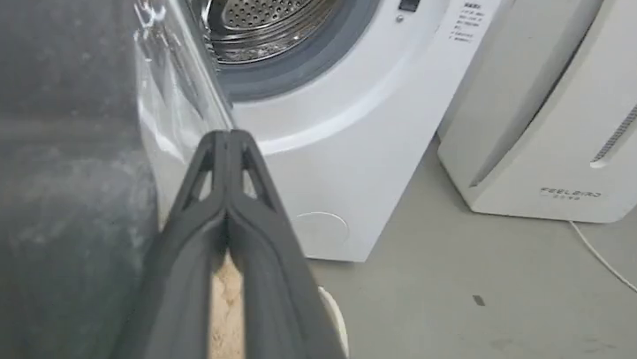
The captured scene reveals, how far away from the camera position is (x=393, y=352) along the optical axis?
0.73 meters

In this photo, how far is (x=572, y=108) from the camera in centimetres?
84.7

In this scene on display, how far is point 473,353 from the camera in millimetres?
777

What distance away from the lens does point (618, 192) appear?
1.05 metres

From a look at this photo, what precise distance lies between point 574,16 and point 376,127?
441mm

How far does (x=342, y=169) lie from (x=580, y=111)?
49.8cm

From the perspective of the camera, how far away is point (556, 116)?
0.85m

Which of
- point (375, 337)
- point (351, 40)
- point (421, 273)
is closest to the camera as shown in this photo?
point (351, 40)

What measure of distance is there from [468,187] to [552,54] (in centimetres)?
34.0

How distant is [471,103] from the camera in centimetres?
103.3

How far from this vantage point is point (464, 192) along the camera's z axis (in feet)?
3.46

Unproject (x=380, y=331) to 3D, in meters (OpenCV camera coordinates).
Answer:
(0.092, 0.239, 0.750)

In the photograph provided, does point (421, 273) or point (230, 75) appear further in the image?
point (421, 273)

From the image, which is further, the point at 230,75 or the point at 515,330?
the point at 515,330

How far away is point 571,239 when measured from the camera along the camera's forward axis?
42.15 inches

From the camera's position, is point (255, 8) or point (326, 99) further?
point (255, 8)

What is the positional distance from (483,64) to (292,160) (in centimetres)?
59.0

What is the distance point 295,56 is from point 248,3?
333 mm

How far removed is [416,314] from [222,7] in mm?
665

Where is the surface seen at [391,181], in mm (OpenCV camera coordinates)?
(104, 2, 678)

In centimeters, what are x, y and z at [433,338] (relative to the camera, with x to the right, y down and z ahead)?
(17.7, 25.2, 77.3)

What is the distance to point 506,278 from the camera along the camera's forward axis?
0.93 metres

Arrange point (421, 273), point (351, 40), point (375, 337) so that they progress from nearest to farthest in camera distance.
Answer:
point (351, 40) < point (375, 337) < point (421, 273)
